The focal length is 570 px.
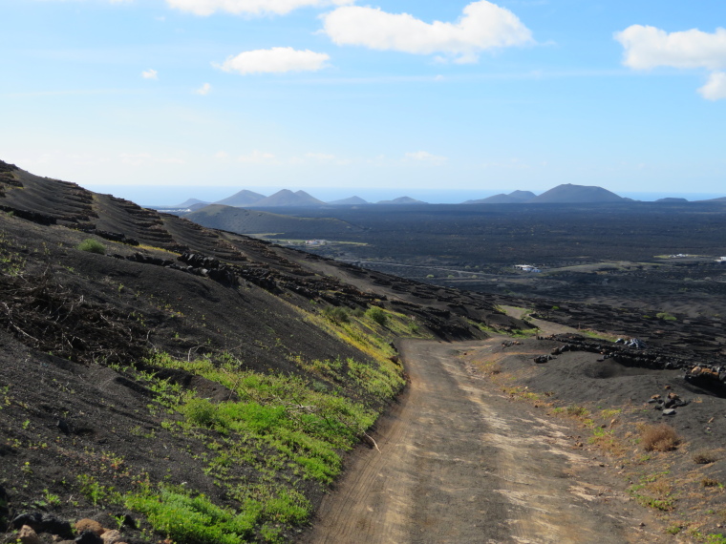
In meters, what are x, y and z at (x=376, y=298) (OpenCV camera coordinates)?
(1.59, 3.02, 65.00)

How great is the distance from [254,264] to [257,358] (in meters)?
45.3

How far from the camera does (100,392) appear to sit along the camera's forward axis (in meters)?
11.5

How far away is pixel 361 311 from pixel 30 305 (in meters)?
36.4

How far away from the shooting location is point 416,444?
55.7ft

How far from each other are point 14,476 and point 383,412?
14.2 meters

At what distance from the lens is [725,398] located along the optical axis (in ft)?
68.1

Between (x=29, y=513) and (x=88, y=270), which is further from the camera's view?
(x=88, y=270)

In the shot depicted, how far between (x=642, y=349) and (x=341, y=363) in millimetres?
36000

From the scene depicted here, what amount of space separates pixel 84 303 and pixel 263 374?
18.3ft

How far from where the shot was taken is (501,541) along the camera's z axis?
419 inches

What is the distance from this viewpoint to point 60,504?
7.27 m

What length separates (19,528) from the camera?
6.35 meters

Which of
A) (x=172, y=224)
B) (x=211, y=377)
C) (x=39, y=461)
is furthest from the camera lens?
(x=172, y=224)

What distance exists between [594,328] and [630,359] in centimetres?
4835

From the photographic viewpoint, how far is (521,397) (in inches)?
1034

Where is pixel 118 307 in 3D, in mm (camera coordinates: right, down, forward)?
(-7569, 1111, 17531)

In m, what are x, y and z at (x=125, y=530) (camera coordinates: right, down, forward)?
(-3.11, 3.38, 7.40)

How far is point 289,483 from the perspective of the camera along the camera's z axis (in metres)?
11.4

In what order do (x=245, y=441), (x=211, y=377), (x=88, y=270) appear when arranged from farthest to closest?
(x=88, y=270)
(x=211, y=377)
(x=245, y=441)

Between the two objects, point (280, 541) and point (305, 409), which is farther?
point (305, 409)

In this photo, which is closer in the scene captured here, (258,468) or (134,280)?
(258,468)

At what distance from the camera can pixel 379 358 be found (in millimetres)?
31531
